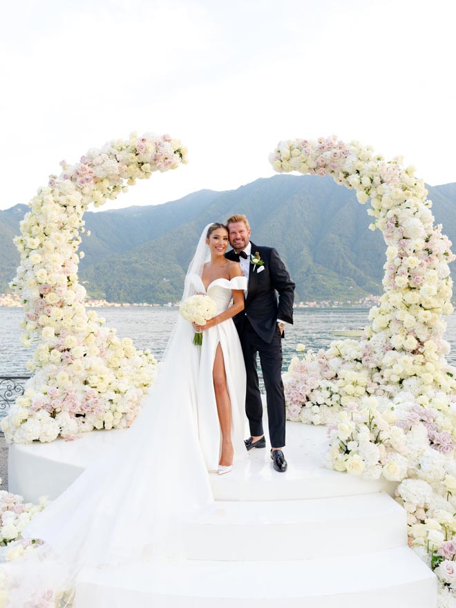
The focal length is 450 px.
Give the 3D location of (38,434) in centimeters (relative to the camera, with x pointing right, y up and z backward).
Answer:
(-211, -145, -498)

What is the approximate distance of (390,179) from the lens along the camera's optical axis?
221 inches

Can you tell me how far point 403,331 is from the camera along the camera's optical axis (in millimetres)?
5555

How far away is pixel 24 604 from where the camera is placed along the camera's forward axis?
9.13 ft

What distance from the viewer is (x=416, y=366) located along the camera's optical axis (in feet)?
17.8

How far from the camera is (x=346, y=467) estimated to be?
3.76 meters

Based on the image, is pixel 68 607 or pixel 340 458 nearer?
pixel 68 607

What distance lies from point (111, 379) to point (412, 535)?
379cm

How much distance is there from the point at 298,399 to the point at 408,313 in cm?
179

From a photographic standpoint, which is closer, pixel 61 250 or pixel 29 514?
pixel 29 514

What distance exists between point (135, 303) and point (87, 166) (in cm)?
6365

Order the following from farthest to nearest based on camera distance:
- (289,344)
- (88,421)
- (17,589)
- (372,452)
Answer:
(289,344) > (88,421) > (372,452) > (17,589)

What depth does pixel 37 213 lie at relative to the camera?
5.64 metres

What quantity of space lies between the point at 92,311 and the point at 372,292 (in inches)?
1680

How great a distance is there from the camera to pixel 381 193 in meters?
5.69

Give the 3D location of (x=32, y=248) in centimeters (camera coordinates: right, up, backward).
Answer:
(-240, 69, -551)

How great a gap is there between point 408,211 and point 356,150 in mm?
1060

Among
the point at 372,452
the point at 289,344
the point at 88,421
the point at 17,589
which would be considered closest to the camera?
the point at 17,589

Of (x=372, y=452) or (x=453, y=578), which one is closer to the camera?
(x=453, y=578)

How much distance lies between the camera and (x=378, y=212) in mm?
5859

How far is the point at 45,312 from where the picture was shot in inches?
218

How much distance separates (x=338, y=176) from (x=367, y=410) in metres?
3.30

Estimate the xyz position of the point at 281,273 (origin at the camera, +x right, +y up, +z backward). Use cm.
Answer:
(48, 28, -405)
